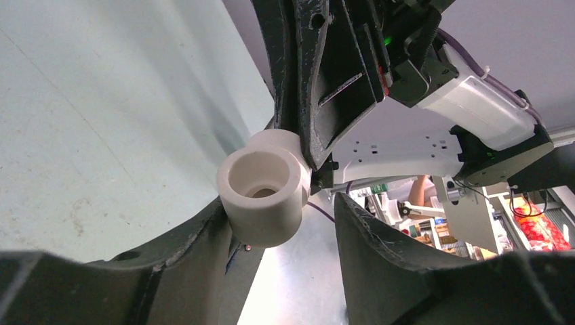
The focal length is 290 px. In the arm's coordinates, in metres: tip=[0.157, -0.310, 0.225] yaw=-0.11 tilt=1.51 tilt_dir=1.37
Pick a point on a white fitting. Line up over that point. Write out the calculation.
White fitting: at (264, 172)
Spot straight below the gripper: (60, 256)
Gap right in the picture ≈ -0.029 m (measured in the arm's xy plane; from this camera angle, the point appears right of the landing spot)
Gap up in the picture ≈ -0.002 m
Picture right, in the arm's axes = (cos(yaw), sin(yaw)) = (cos(-0.11), sin(-0.11)) = (0.994, -0.110)
Picture up, in the arm's axes = (-sin(yaw), cos(yaw)) = (0.110, 0.994)
Move = gap right × picture right + gap up × picture up = -0.029 × (0.994, -0.110) + (-0.002) × (0.110, 0.994) = (-0.029, 0.001) m
Goal = tip + move = (0.157, -0.310) + (-0.029, 0.001) = (0.128, -0.309) m
Length of the move = √((-0.029)² + 0.001²) = 0.029 m
Lined up already (within 0.02 m)? 0.029 ≥ 0.02, so no
